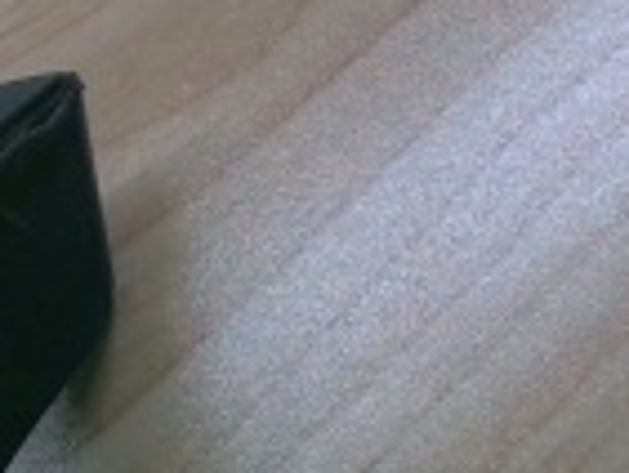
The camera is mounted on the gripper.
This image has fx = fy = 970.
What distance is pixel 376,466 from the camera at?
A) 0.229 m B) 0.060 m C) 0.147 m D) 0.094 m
D

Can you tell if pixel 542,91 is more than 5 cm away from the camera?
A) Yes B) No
A

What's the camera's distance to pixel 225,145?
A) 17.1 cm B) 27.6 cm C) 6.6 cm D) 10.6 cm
D

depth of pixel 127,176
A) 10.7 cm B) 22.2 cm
A

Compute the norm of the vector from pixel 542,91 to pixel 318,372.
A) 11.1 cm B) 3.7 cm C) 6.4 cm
B

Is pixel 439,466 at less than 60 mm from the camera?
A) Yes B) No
B

